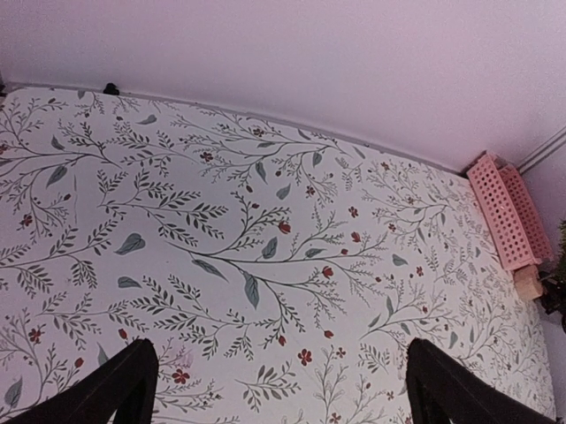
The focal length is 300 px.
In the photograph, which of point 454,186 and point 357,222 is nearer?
point 357,222

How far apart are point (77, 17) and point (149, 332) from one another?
1.191ft

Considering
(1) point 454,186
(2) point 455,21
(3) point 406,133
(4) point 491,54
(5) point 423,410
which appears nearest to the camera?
(5) point 423,410

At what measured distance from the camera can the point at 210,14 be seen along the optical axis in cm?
29.8

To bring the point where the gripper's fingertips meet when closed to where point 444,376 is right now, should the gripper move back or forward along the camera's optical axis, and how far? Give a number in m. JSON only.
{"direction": "back", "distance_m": 0.024}

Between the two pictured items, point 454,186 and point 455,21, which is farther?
point 454,186

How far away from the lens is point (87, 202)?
0.877 feet

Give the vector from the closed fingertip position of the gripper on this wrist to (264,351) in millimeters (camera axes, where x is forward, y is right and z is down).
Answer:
(181, -15, 89)

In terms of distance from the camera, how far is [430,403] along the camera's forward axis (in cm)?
7.7

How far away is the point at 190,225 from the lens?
307 mm

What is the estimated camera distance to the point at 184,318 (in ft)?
0.850

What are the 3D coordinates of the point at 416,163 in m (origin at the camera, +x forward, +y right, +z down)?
(0.565, 0.275, -0.090)

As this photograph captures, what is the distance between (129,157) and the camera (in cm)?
31.3

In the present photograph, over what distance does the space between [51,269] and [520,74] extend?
0.748 metres

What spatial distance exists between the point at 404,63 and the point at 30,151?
512mm

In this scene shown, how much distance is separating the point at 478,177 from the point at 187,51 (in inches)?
26.85

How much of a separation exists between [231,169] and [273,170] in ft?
0.192

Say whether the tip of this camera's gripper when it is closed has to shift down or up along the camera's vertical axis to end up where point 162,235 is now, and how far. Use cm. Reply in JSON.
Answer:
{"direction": "up", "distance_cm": 2.4}

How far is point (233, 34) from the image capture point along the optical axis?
1.078 feet

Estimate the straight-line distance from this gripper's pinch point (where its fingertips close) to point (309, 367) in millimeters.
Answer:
223

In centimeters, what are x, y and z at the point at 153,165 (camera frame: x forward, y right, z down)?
(32.2, -14.5, -4.9)

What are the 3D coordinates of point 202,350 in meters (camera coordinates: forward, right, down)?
(0.251, -0.072, 0.131)

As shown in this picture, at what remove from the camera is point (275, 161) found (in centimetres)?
40.2

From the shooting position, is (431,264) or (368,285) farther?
(431,264)

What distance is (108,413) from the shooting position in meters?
0.063

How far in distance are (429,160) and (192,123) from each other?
0.515m

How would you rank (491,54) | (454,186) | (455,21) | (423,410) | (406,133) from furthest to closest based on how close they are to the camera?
1. (454,186)
2. (406,133)
3. (491,54)
4. (455,21)
5. (423,410)
